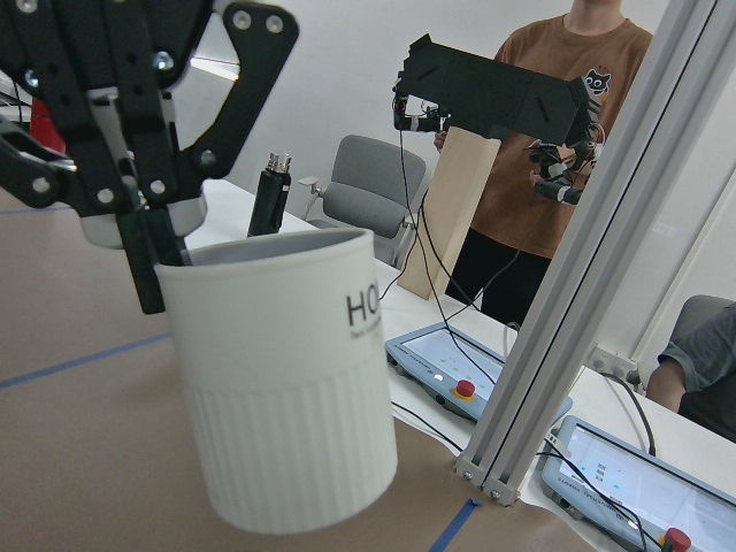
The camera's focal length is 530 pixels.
The object referred to as the cup at pixel x=274, y=315 is roughly 13 cm long.
To grasp the cup at pixel x=274, y=315, the gripper must open about 8 cm.
